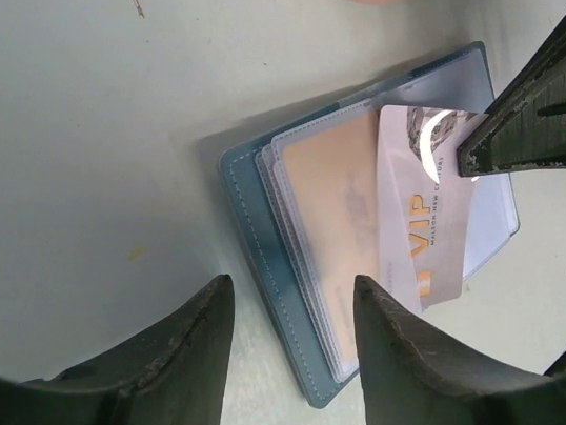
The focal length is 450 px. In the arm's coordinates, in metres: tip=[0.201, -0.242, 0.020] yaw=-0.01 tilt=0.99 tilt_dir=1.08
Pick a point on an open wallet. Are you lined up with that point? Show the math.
Open wallet: at (259, 199)
Going straight down, the gripper lands at: (278, 282)
Offset right in the picture: about -0.008 m
Offset up in the picture: about 0.029 m
Picture right, in the arm's axes = (cos(yaw), sin(yaw)) = (cos(-0.01), sin(-0.01)) = (1.000, -0.010)
Picture up, in the arm's axes = (-sin(yaw), cos(yaw)) = (0.010, 1.000)
Move = offset right * picture right + offset up * picture up = -0.008 * (1.000, -0.010) + 0.029 * (0.010, 1.000) = (-0.008, 0.029) m
New position = tip + move = (0.201, -0.242) + (-0.008, 0.029) = (0.193, -0.213) m
Distance to move = sqrt((-0.008)^2 + 0.029^2) = 0.030 m
Lined up (within 0.02 m)? 0.030 >= 0.02, so no
